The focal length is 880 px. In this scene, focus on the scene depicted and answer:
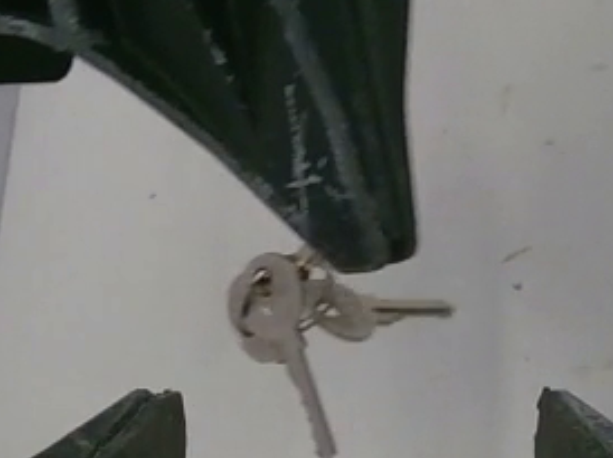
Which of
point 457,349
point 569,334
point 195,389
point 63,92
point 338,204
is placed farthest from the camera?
point 63,92

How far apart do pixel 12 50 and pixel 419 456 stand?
0.266 m

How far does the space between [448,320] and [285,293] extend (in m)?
0.263

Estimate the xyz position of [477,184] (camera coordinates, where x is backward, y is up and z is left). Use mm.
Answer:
(-446, 22, -87)

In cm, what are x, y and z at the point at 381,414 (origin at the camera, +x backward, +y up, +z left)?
(-44.0, -9.5, -3.8)

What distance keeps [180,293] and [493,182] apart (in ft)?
0.740

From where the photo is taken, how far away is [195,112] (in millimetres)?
177

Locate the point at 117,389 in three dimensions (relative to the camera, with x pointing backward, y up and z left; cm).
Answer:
(-57.8, -10.7, 12.4)

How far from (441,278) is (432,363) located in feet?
0.144

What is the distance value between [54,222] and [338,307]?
21.07 inches

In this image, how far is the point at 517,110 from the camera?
44.3 cm

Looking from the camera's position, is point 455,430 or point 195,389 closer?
point 455,430

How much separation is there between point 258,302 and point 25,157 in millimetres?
604

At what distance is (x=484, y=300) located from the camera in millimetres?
422

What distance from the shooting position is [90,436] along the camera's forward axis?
0.119 m

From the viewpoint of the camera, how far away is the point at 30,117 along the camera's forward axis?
0.757m

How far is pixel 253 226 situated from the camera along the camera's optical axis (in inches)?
21.31

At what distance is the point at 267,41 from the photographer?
0.531 feet

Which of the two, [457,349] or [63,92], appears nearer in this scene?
[457,349]

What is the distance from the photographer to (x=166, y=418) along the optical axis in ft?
0.454

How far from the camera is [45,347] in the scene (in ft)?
2.113

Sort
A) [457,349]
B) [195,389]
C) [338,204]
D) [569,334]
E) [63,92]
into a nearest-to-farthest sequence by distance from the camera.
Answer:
[338,204] < [569,334] < [457,349] < [195,389] < [63,92]

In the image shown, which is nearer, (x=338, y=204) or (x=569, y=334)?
(x=338, y=204)
